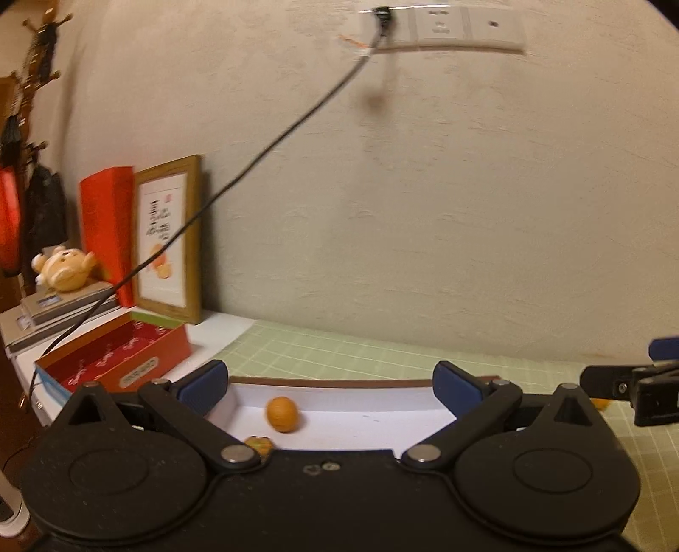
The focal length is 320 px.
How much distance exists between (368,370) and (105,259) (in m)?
0.73

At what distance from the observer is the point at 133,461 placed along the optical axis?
4.9 centimetres

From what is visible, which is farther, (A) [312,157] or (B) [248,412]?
(A) [312,157]

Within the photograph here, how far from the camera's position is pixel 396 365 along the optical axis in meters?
0.45

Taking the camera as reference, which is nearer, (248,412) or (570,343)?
(248,412)

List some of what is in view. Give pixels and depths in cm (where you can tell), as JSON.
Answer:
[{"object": "brownish-yellow fruit", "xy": [259, 444]}, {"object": "red box", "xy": [115, 361]}, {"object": "plush toy", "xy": [64, 268], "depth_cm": 59.3}, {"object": "round orange fruit", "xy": [282, 414], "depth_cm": 31.7}, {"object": "black cable", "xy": [255, 161]}]

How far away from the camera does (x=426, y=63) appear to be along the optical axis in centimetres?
38.2

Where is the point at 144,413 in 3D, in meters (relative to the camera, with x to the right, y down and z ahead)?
(-0.059, 0.039, 0.080)

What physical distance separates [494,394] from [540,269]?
0.43m

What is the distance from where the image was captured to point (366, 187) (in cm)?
48.6

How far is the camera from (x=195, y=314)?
0.61 m

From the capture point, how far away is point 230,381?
14.18 inches

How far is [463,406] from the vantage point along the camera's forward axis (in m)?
0.11

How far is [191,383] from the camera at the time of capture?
108 millimetres

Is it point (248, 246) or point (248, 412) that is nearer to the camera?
point (248, 412)

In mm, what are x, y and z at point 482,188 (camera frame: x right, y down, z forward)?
(221, -148, 416)

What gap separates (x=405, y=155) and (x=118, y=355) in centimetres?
60.4

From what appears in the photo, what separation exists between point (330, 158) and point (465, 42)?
0.30m
